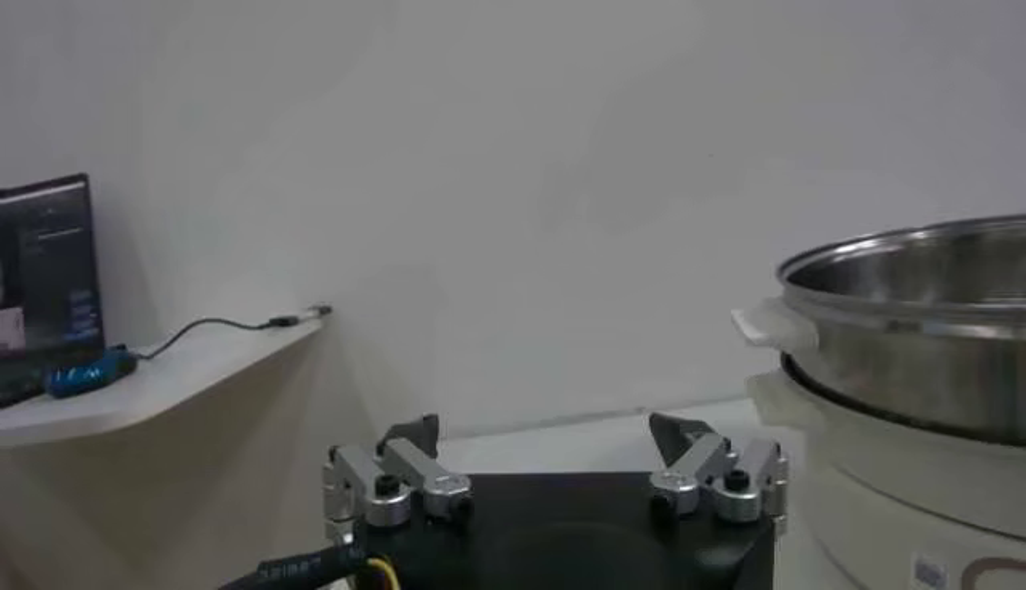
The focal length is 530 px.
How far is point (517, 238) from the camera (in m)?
0.690
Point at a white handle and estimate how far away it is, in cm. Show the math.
Pixel: (771, 324)
Opposite edges: (731, 315), (816, 332)
Apparent size = √((816 - 731)² + (332 - 315)²) = 87 px
Real size ≈ 6.2 cm
Depth = focal length · real size / apparent size = 530 · 6.2 / 87 = 37.8 cm
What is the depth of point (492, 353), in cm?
72.3
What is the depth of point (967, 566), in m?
0.288
